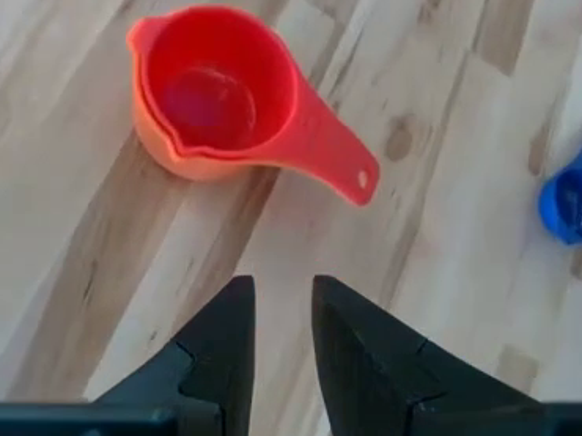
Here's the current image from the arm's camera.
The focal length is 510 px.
- With x set to the handle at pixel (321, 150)'s center column, would img[:, :x] contain the red measuring cup's center?
= yes
- If you're looking at the handle in the image and want to look at the red measuring cup next, which way do you shift your gaze, left or right?
= left
